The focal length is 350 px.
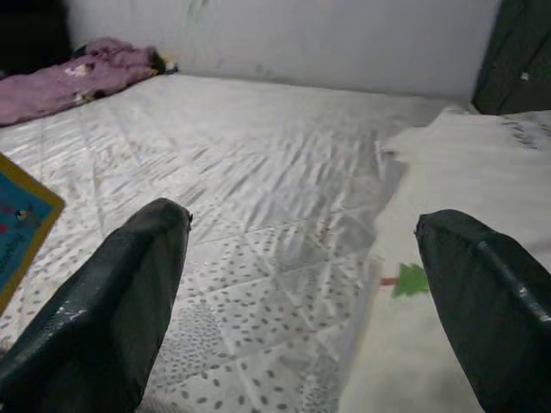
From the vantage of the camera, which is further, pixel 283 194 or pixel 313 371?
pixel 283 194

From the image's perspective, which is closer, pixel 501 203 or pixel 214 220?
pixel 501 203

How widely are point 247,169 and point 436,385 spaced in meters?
0.57

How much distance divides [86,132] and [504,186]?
0.95 metres

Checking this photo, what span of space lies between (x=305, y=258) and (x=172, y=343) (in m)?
0.22

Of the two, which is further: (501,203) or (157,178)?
(157,178)

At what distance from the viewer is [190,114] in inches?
42.84

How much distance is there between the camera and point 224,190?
67.6 centimetres

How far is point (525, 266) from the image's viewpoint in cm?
6.8

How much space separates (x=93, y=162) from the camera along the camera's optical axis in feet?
2.54

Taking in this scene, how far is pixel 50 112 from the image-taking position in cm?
107.6

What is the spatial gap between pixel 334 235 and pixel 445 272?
0.48 m

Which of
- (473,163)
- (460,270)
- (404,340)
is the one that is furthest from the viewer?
(473,163)

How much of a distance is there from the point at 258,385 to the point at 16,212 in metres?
0.26

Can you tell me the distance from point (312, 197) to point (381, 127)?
1.601ft

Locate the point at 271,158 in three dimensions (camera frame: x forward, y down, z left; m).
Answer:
(0.813, -0.102, 0.012)

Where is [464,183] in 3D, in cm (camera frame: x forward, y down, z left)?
(40.0, -2.2, -21.4)

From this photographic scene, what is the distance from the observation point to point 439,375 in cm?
25.9

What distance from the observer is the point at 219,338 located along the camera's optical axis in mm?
387

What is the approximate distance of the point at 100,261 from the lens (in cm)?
6.4

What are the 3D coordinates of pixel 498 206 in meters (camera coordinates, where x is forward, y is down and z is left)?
(0.345, 0.004, -0.218)

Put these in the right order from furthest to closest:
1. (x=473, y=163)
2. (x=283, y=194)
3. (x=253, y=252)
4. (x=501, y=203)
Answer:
(x=283, y=194), (x=253, y=252), (x=473, y=163), (x=501, y=203)

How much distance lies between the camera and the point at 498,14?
116.3 cm
